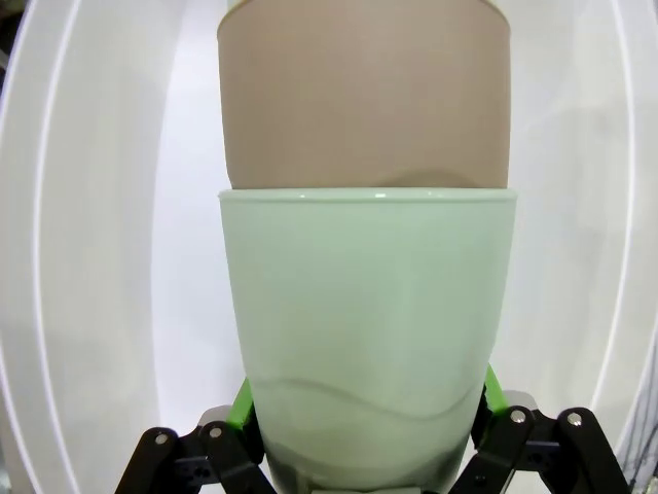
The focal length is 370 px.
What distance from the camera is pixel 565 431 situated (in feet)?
0.258

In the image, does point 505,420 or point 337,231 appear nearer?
point 337,231

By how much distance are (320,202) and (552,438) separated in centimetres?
9.0

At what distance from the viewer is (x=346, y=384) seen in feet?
0.249

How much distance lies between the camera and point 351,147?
2.50 inches

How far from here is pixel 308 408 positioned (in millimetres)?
81

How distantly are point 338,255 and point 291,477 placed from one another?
7.4cm

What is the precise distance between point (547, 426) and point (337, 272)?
80 mm

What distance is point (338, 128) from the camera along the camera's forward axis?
0.063m

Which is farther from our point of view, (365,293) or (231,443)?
(231,443)

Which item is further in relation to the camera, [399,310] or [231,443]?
[231,443]

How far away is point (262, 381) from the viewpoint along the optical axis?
88 millimetres

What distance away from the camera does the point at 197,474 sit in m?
0.089

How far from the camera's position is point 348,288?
68mm

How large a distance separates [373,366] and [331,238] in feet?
0.093

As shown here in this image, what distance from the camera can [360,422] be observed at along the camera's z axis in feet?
0.259

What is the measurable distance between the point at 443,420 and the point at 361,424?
22 mm

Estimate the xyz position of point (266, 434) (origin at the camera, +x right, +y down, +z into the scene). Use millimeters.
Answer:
(-18, 51, 97)

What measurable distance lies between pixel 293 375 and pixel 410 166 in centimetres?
5.0

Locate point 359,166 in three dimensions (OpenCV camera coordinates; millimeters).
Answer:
(5, -15, 64)

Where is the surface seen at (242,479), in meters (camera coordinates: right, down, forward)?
(-0.022, 0.056, 0.080)
